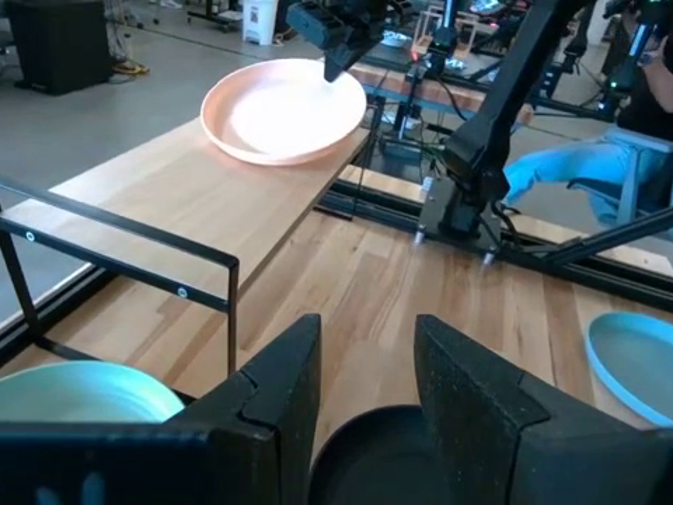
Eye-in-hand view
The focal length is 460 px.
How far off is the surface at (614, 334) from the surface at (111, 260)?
59.1 centimetres
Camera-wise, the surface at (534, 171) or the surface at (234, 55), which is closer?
the surface at (534, 171)
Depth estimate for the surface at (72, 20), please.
328.8 centimetres
